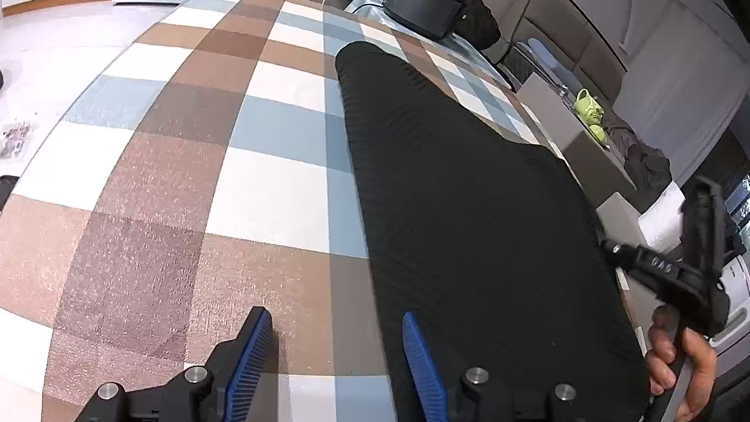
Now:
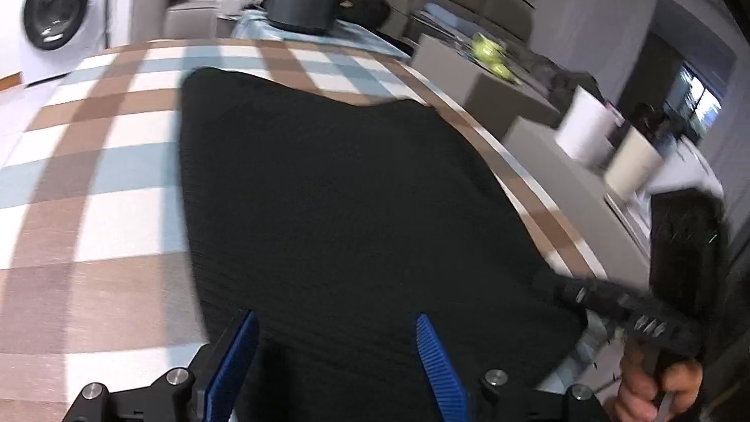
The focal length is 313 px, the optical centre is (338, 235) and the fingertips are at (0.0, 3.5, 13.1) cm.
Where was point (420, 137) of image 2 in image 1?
[554, 188]
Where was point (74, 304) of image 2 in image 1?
[201, 291]
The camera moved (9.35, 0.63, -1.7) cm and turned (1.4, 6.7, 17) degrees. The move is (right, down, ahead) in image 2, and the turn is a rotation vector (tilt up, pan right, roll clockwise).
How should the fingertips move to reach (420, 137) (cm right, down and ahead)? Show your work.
Match in image 1: (554, 188)
Lens distortion: too large to triangulate
Depth by eye: about 33.6 cm
Right of the camera: about 9.3 cm
Down from the camera: about -11.2 cm
From the fingertips = (right, down, depth) - fingertips = (9.3, -11.2, 33.6) - (0.0, 3.5, 13.1) = (9.3, -14.7, 20.5) cm
Is that point where the fingertips would close? no
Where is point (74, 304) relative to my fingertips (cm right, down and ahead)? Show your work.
Match in image 1: (201, 291)
Lens distortion: too large to triangulate
Depth by eye: about 13.4 cm
Right of the camera: about -15.9 cm
Down from the camera: about 4.2 cm
From the fingertips = (right, down, depth) - fingertips = (-15.9, 4.2, 13.4) - (0.0, 3.5, 13.1) = (-15.9, 0.7, 0.3) cm
Is that point where the fingertips would close? no
